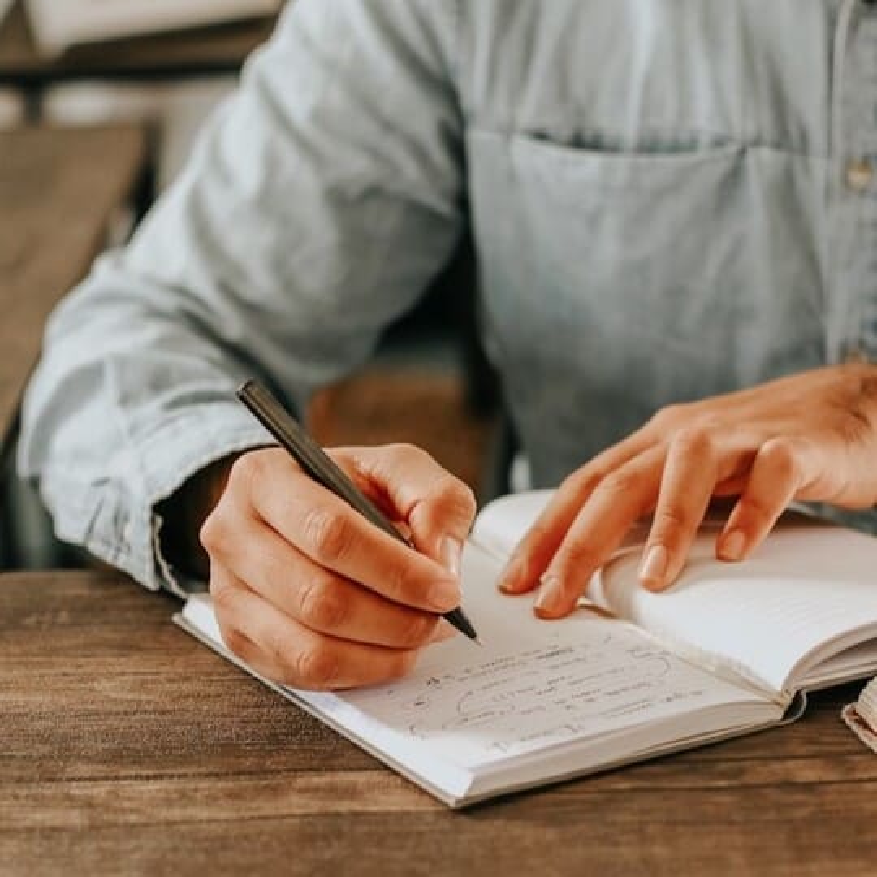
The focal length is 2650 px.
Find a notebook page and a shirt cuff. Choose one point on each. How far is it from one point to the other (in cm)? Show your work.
Notebook page: at (531, 684), depth ~ 87.3 cm
Shirt cuff: at (150, 484), depth ~ 102.2 cm
Difference across the image ~ 15.6 cm
Depth difference = 102.2 - 87.3 = 14.9 cm
Distance = sqrt(difference across the image**2 + depth difference**2) = sqrt(15.6**2 + 14.9**2) = 21.6 cm
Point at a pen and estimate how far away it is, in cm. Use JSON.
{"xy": [325, 471], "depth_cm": 89.4}
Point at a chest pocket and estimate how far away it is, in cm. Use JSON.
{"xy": [648, 265], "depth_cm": 123.8}
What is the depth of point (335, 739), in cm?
85.8
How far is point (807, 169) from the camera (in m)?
1.190
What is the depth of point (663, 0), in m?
1.206
